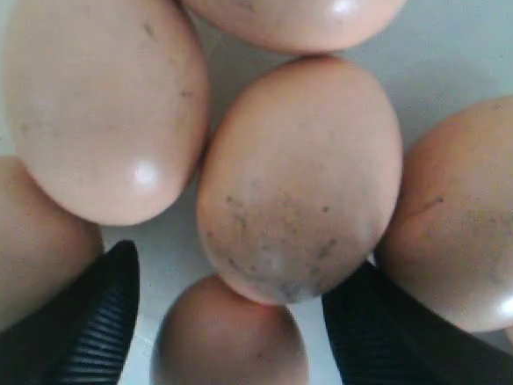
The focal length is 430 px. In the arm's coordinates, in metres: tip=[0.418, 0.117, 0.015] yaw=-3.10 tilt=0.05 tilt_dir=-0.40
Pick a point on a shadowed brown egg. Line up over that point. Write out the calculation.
Shadowed brown egg: at (21, 248)
Where the gripper would land: (232, 271)
Error right in the picture ≈ -0.042 m
Error up in the picture ≈ 0.022 m
Picture right, in the arm's axes = (cos(yaw), sin(yaw)) = (cos(-3.10), sin(-3.10)) = (-0.999, -0.042)
Picture up, in the arm's axes = (-sin(yaw), cos(yaw)) = (0.042, -0.999)
Move = error right × picture right + error up × picture up = -0.042 × (-0.999, -0.042) + 0.022 × (0.042, -0.999) = (0.043, -0.020) m
New position = tip + move = (0.418, 0.117) + (0.043, -0.020) = (0.461, 0.097) m
Length of the move = √(0.043² + (-0.020)²) = 0.047 m
Lined up to begin with (within 0.02 m)? 0.047 ≥ 0.02, so no
